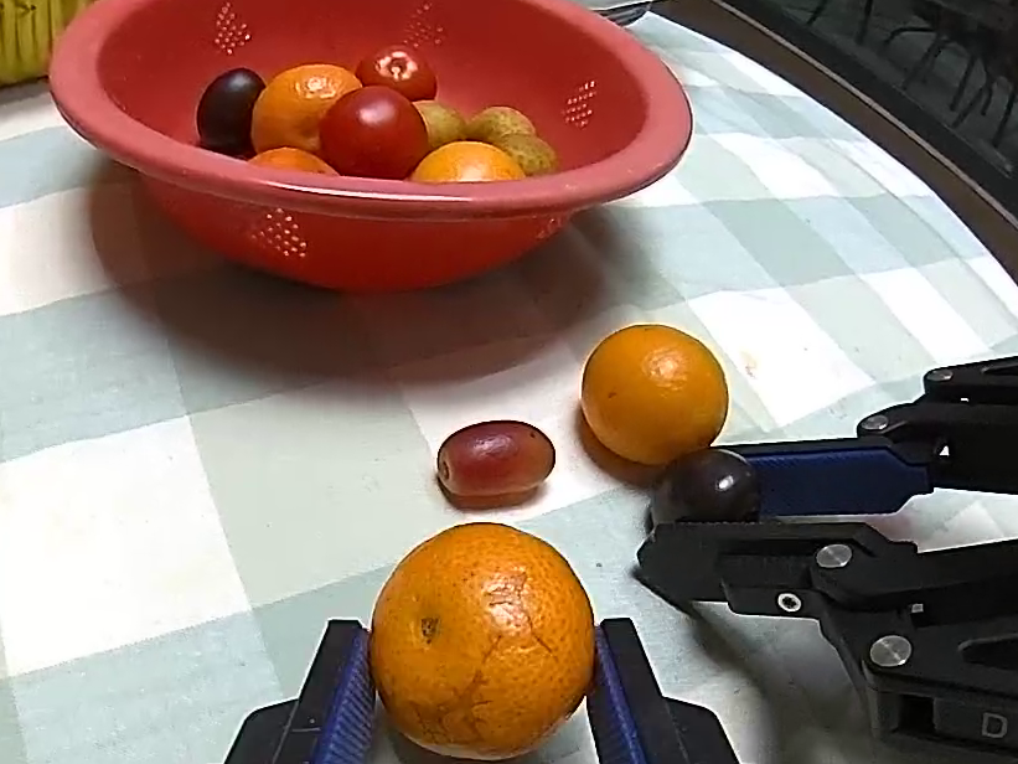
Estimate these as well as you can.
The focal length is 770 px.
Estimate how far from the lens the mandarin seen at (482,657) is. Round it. ~0.11 m
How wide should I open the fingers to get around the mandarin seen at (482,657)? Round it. ~0.03 m
